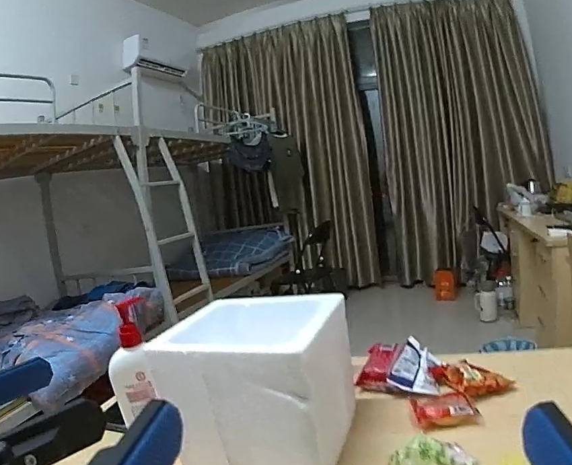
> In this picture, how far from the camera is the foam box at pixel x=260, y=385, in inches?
The foam box at pixel x=260, y=385 sits about 13.5in away.
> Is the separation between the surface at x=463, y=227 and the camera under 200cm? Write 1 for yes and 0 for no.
0
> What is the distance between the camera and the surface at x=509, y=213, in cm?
252.8cm or so.
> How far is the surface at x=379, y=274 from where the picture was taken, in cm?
381.9cm, roughly.
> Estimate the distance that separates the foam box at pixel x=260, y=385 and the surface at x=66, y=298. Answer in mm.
Roughly 2470mm in a straight line.
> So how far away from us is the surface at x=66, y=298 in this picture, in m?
I'd say 2.363m.
